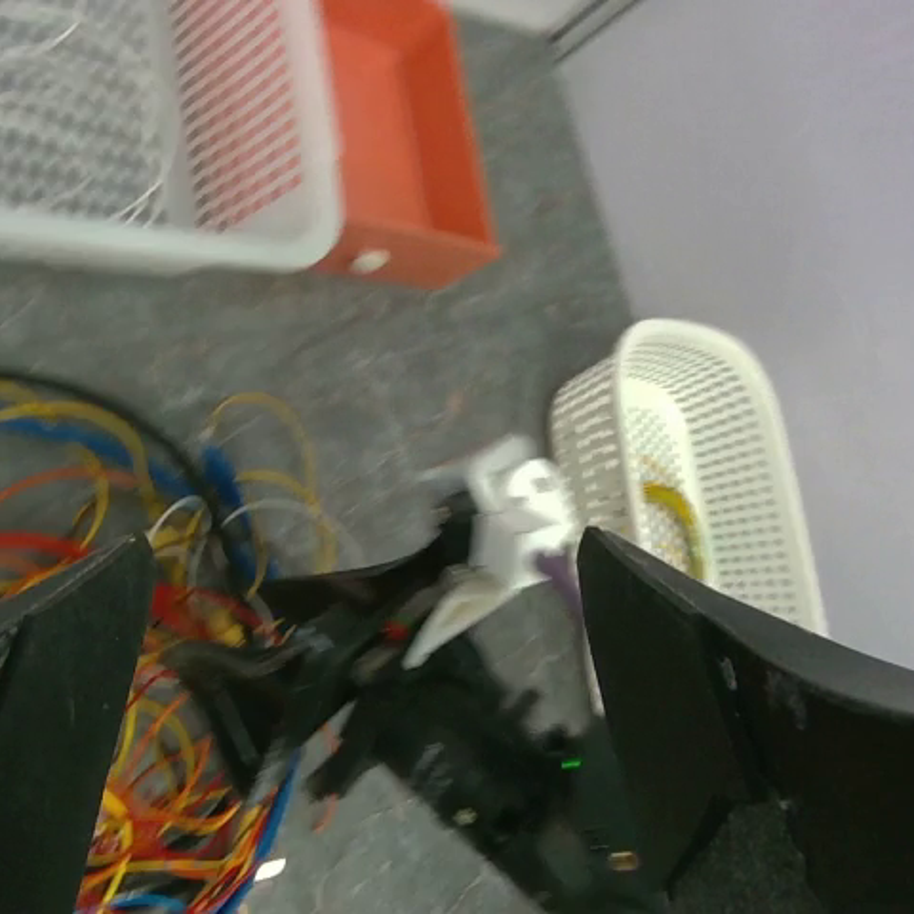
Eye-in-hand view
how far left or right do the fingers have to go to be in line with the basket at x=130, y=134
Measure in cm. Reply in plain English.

I need to move sideways to line up with the basket at x=130, y=134, and the move is 13.4 cm left.

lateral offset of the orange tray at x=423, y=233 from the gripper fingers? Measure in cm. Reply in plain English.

I need to move sideways to line up with the orange tray, and the move is 3.3 cm right.

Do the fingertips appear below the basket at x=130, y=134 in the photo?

Yes.

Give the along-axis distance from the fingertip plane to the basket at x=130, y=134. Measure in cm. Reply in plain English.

Looking down the gripper's axis, the fingertips are behind the basket at x=130, y=134 by 32.6 cm.

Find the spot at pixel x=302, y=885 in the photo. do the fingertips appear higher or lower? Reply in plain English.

In the photo, the fingertips appear higher than the spot at pixel x=302, y=885.

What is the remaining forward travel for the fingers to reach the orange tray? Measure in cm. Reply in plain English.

For the fingertips to be even with the orange tray, the arm must advance 31.1 cm.

